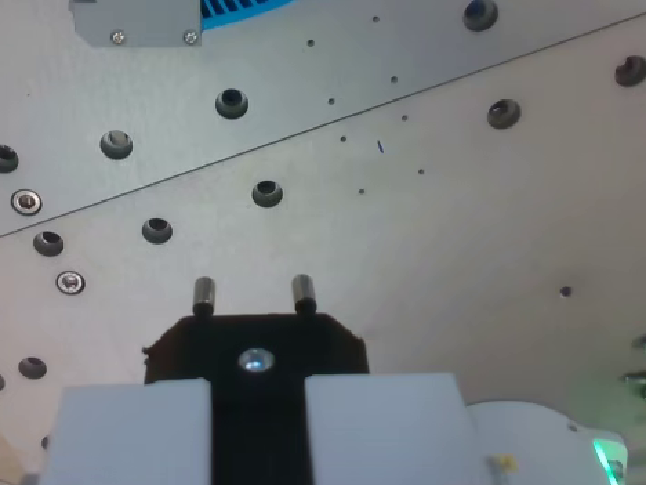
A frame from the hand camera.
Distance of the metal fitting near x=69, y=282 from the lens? Roughly 52.2 centimetres.
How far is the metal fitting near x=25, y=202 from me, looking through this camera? Roughly 49.6 centimetres.
